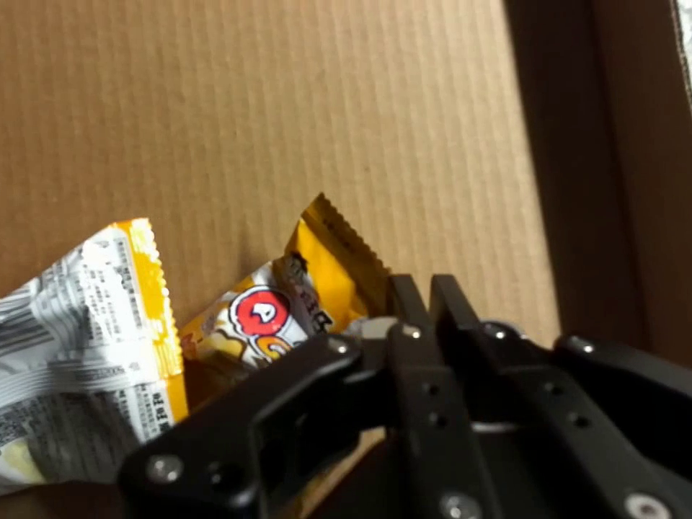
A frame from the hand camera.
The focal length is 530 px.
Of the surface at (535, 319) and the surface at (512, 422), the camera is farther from the surface at (535, 319).
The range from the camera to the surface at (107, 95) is twenty-two centimetres.
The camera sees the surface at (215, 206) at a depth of twenty-one centimetres.
